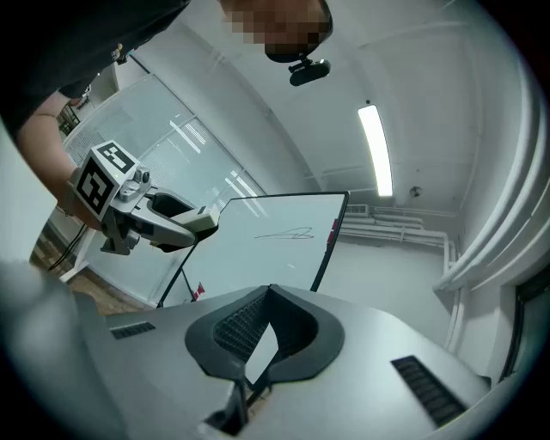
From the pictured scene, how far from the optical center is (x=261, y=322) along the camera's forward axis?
0.086 metres

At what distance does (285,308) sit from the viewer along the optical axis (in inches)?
3.10

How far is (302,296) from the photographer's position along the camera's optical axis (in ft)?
0.269

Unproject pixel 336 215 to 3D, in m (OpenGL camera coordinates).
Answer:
(0.266, 0.018, -0.538)

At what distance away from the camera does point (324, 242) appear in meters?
0.494

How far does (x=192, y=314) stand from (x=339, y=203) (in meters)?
0.633

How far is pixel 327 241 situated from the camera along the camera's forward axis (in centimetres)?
48.8

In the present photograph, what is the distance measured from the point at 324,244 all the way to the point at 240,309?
1.563 ft

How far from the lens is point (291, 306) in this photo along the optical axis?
74mm

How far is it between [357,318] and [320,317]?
1.9 cm

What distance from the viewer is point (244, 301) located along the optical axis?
7.6cm

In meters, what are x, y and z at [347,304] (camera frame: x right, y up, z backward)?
(0.044, -0.053, -0.065)

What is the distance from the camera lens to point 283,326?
0.079m

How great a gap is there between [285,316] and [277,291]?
1.9 centimetres
